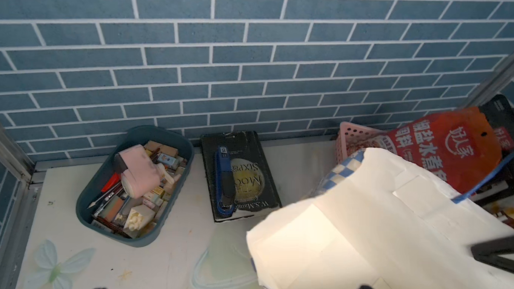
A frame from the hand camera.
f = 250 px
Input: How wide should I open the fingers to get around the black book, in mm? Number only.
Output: 150
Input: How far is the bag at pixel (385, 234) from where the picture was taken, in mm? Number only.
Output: 306
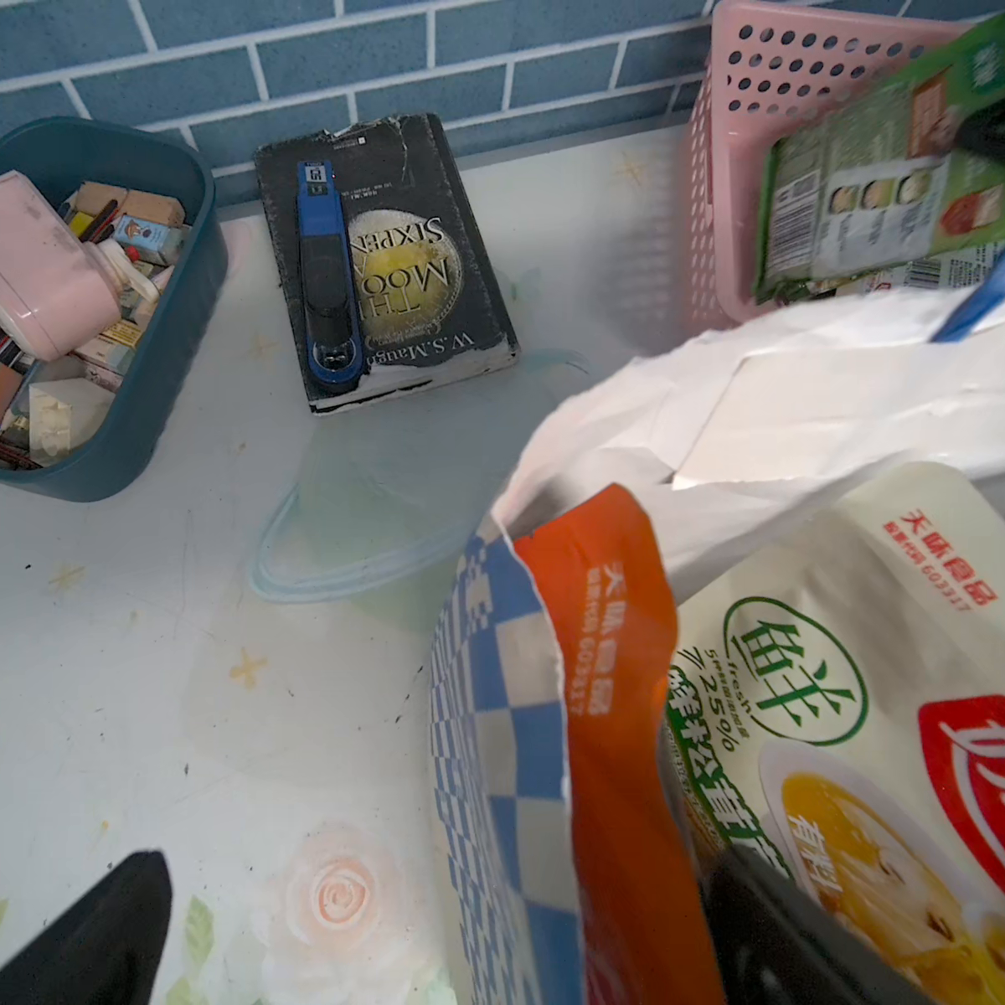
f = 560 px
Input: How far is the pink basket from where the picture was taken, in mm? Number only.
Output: 404
